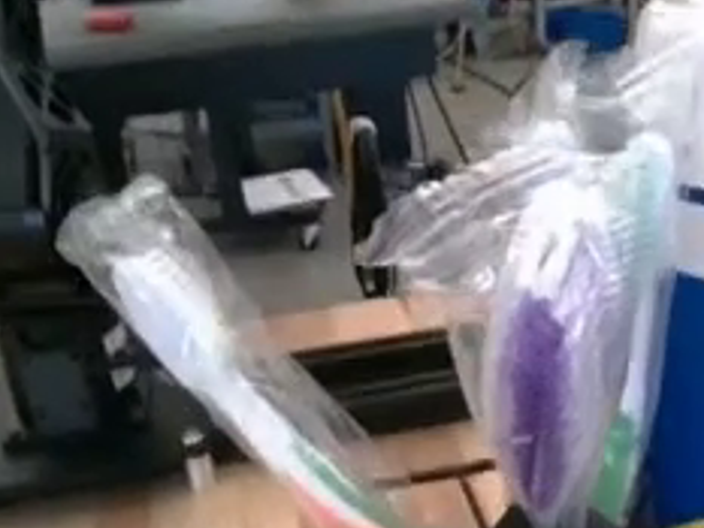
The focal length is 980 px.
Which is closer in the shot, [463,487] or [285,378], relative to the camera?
[285,378]

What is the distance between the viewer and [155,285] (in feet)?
0.699

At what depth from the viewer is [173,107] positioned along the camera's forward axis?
2.922 feet

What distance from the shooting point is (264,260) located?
3251 mm

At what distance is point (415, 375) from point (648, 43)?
319 mm

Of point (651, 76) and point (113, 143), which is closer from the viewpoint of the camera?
point (651, 76)

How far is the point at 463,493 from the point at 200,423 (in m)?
0.128

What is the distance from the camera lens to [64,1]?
48.08 inches

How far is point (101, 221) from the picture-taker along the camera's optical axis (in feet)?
0.719

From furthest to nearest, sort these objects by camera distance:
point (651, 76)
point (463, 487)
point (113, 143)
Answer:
point (113, 143), point (463, 487), point (651, 76)

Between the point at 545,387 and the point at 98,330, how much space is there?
1.220 ft

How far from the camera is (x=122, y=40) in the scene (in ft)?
2.903

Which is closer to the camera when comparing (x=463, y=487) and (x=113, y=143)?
(x=463, y=487)

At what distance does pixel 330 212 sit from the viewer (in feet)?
11.707

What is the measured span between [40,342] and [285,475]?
10.22 inches

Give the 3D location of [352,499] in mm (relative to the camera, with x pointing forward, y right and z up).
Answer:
(216, 0, -53)

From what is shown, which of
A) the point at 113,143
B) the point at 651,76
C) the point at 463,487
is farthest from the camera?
the point at 113,143

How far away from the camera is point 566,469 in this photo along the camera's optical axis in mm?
97

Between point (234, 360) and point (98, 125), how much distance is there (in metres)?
0.695

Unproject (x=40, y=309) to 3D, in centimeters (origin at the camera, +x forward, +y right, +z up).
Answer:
(43.9, -13.3, -2.1)

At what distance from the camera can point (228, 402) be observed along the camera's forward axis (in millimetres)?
209

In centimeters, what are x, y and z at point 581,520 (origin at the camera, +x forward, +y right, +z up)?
(9.5, 2.3, -2.6)

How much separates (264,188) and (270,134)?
0.730 feet
